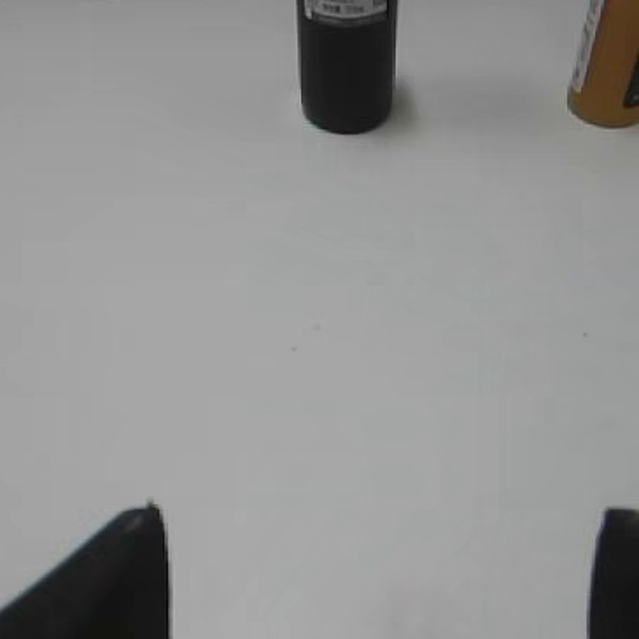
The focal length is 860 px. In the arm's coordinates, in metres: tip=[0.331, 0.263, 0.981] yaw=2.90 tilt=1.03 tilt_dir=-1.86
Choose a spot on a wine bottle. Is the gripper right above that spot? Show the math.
Wine bottle: pixel (347, 39)
Where the gripper would land: below the picture
Gap right in the picture ≈ -0.001 m
Gap up in the picture ≈ 0.413 m
Picture right, in the arm's axes = (cos(yaw), sin(yaw)) = (cos(2.90), sin(2.90)) = (-0.971, 0.239)
Picture up, in the arm's axes = (-sin(yaw), cos(yaw)) = (-0.239, -0.971)
Move = gap right · picture right + gap up · picture up = -0.001 · (-0.971, 0.239) + 0.413 · (-0.239, -0.971) = (-0.098, -0.401) m
New position = tip + move = (0.331, 0.263) + (-0.098, -0.401) = (0.233, -0.138) m
Distance to move = √((-0.098)² + (-0.401)²) = 0.413 m
Lined up (within 0.02 m)? 0.413 ≥ 0.02, so no
